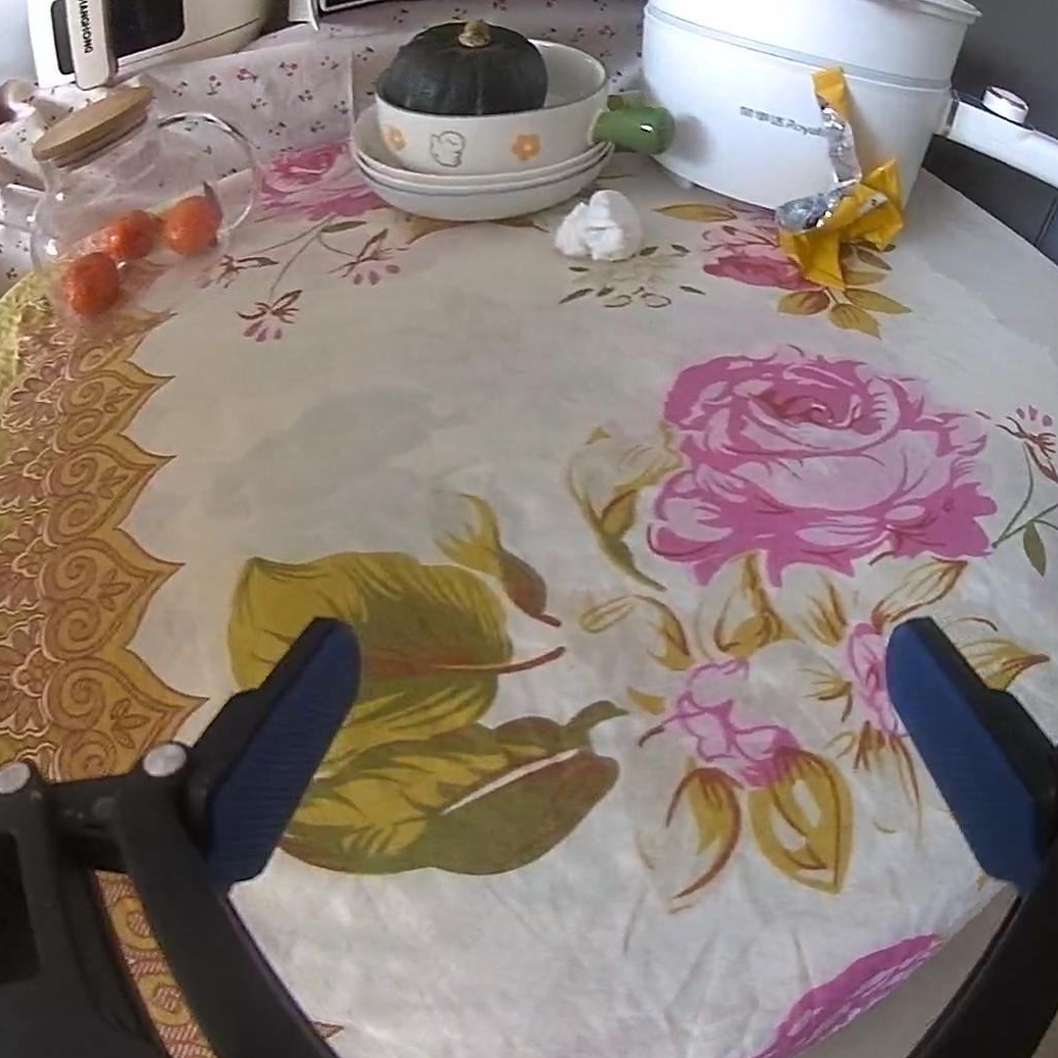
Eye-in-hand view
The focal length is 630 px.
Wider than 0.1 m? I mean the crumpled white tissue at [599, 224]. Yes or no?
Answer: no
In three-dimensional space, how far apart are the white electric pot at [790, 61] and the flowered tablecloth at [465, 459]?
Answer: about 0.276 m
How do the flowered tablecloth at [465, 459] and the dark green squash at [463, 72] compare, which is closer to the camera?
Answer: the flowered tablecloth
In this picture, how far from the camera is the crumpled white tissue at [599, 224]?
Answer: about 0.306 m
